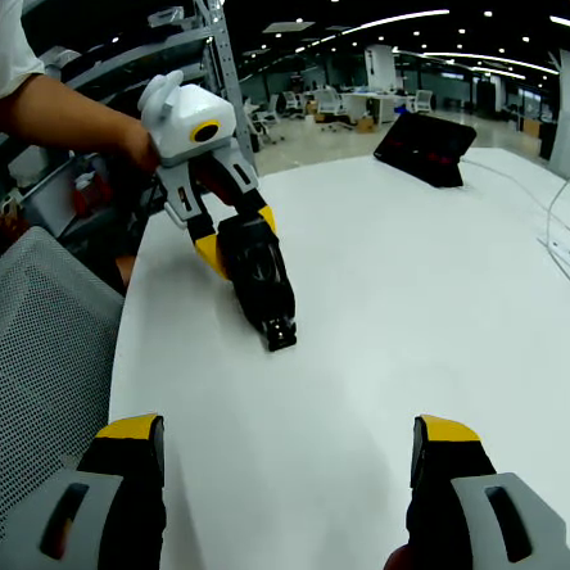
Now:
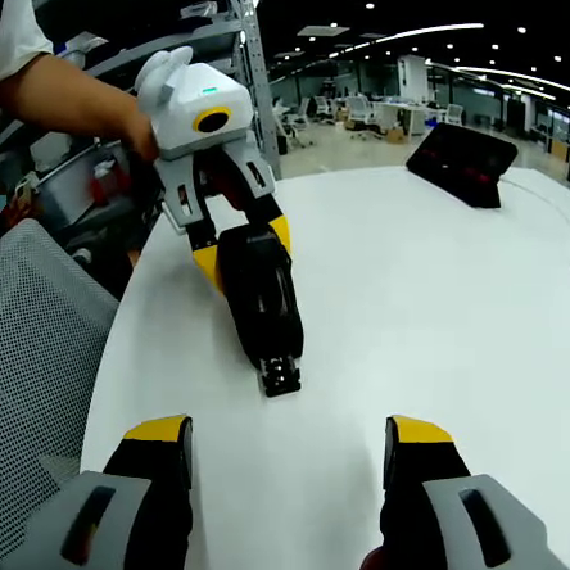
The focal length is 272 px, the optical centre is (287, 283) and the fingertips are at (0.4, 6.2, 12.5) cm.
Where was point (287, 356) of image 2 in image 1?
[283, 317]
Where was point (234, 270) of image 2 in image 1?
[233, 251]
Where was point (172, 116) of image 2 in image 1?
[173, 129]
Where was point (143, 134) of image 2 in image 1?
[141, 146]
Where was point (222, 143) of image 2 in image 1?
[212, 149]
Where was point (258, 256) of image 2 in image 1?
[253, 237]
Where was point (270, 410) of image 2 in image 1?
[273, 362]
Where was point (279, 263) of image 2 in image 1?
[270, 241]
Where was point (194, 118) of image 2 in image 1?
[191, 131]
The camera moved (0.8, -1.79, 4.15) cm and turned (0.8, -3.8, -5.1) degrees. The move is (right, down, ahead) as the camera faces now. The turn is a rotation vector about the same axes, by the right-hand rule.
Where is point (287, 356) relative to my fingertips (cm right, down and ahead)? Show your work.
Match in image 1: (283, 317)
Lens distortion: small
Corrected for the turn = (283, 317) rotated by (-0.8, 3.8, 5.1) degrees = (298, 321)
Disparity in y = 321 − 356 = -35 px
Pixels from centre = 321 − 283 = 38 px
Depth = (focal length × move down − pixels from centre × move ahead) ÷ disparity = (272 × (-1.79) − 38 × 4.15) ÷ (-35) = (-486.88 − 157.7) ÷ (-35) = -644.58 ÷ (-35) = 18.4 cm
Right of the camera ≈ -0.1 cm
Down from the camera ≈ 5.1 cm
Offset = (right, down, depth) − fingertips = (-0.1, 5.1, 18.4) − (0.4, 6.2, 12.5) = (-0.5, -1.1, 5.9) cm
Between the fingers? no
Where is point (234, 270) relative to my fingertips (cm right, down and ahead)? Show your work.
Match in image 1: (233, 251)
Lens distortion: small
Corrected for the turn = (233, 251) rotated by (-0.8, 3.8, 5.1) degrees = (254, 251)
Disparity in x = 254 − 234 = 20 px
Pixels from centre = 254 − 287 = -33 px
Depth = (focal length × move right − pixels from centre × move ahead) ÷ disparity = (272 × 0.8 − (-33) × 4.15) ÷ 20 = (217.6 − (-136.95)) ÷ 20 = 354.55 ÷ 20 = 17.7 cm
Right of the camera = (x − centre x) × depth ÷ focal length = (234 − 287) × 17.7 ÷ 272 = -3.4 cm
Down from the camera = (y − centre y) × depth ÷ focal length = (270 − 283) × 17.7 ÷ 272 = -0.8 cm
Offset = (right, down, depth) − fingertips = (-3.4, -0.8, 17.7) − (0.4, 6.2, 12.5) = (-3.8, -7.0, 5.2) cm
Between the fingers? no
